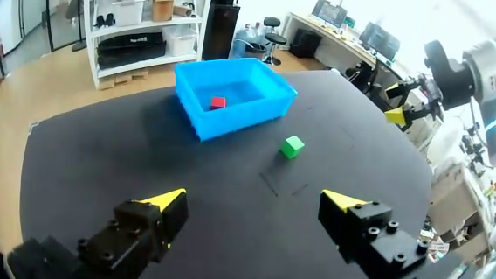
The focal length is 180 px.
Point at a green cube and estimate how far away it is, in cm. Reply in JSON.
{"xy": [292, 147], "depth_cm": 33.6}
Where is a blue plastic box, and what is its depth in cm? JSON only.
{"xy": [271, 90], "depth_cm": 45.0}
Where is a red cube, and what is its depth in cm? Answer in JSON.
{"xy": [218, 101], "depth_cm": 36.0}
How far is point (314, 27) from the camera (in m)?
2.20
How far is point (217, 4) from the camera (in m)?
1.60
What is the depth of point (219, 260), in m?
0.19
